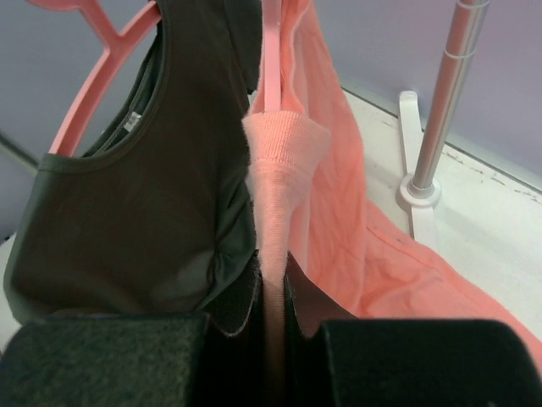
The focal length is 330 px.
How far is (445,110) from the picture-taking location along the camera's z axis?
1.036ft

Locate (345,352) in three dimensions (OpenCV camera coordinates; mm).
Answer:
(7, 14, 32)

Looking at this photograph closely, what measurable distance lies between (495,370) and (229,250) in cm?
45.7

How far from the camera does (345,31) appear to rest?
1.822 feet

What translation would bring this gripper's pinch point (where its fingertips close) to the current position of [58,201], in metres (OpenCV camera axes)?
(-0.162, -0.023, 0.097)

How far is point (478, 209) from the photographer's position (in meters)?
0.464

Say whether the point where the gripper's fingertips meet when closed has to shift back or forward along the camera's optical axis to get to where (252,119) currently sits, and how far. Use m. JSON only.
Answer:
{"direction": "back", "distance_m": 0.022}

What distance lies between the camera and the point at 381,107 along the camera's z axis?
22.69 inches

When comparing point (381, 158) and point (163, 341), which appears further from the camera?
point (381, 158)

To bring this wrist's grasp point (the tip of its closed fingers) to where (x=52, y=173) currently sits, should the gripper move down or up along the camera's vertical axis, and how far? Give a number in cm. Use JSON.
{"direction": "up", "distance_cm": 4.3}

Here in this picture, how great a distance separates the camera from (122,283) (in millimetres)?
317

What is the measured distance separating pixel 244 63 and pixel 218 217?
0.719 ft

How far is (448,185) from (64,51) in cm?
64.1

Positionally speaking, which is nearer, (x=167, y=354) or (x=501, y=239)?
(x=167, y=354)

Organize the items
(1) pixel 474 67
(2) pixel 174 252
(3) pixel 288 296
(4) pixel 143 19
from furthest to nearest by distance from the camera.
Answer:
(1) pixel 474 67 > (2) pixel 174 252 > (4) pixel 143 19 > (3) pixel 288 296

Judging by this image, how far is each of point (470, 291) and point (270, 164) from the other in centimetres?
39.0

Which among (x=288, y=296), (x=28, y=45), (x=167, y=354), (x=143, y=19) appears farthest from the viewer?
(x=28, y=45)

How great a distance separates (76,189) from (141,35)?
0.148 meters

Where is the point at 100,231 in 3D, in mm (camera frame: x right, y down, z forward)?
(-152, 19, 283)

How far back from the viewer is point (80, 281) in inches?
10.68

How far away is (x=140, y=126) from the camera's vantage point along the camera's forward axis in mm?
306

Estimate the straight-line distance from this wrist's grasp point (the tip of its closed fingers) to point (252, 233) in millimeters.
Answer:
328

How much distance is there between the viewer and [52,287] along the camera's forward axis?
250 millimetres

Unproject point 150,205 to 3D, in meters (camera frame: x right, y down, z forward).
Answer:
(-0.126, -0.003, 0.330)

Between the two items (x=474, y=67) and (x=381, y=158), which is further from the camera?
(x=381, y=158)

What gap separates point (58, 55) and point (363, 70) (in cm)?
51.1

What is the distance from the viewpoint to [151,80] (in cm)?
32.4
